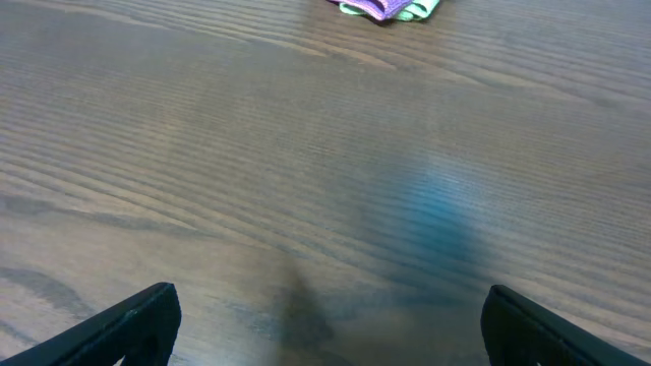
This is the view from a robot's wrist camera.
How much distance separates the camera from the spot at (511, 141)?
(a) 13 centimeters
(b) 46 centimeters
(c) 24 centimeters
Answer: c
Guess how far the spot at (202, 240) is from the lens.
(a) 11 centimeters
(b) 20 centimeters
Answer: b
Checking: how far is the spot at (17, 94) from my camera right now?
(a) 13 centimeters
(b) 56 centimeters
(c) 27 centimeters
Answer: c
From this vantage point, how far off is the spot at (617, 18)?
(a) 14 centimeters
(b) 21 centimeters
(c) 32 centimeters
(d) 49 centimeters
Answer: c
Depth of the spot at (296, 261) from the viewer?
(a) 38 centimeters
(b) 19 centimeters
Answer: b
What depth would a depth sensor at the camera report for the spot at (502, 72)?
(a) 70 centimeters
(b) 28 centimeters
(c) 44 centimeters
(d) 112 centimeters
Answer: b
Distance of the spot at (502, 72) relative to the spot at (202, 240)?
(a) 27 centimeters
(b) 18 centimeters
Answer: a
